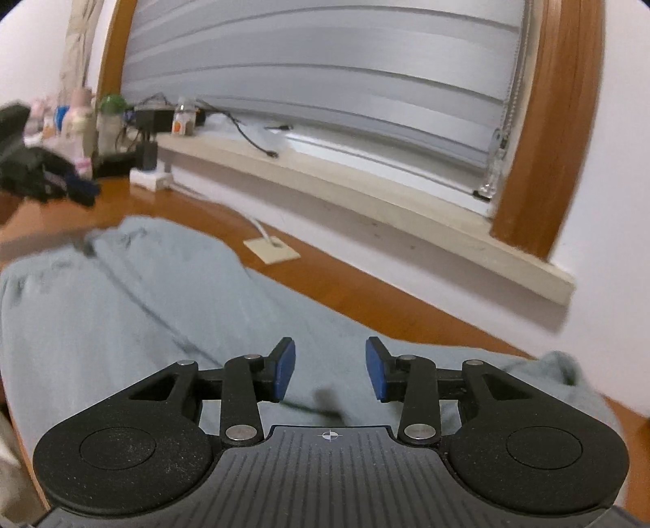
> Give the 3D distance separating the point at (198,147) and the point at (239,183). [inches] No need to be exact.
4 inches
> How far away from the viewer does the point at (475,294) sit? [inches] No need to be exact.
13 inches
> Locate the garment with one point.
(121,305)
